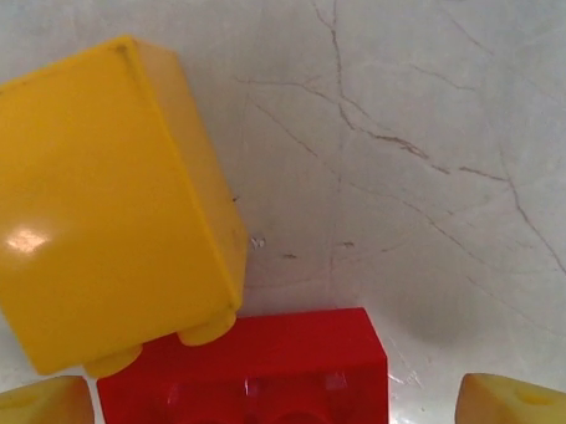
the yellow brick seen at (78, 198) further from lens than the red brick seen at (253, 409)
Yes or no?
no
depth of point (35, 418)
It's about 72 mm away.
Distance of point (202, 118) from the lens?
I'd say 91 mm.
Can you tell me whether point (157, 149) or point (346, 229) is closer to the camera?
That's point (157, 149).
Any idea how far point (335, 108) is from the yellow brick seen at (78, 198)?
Approximately 50 mm.
